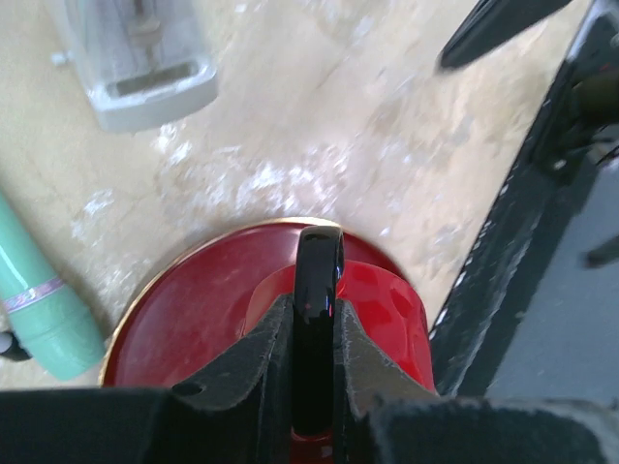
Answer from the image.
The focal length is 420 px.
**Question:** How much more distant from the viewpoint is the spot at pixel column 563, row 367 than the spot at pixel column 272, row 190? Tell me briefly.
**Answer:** About 148 millimeters.

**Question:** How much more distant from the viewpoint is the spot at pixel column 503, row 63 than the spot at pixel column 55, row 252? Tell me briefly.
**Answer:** About 110 millimeters.

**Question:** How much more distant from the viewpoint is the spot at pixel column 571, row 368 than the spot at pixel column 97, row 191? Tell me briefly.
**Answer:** About 197 millimeters.

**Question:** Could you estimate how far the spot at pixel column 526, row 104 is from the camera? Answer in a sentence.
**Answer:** I'd say 452 millimeters.

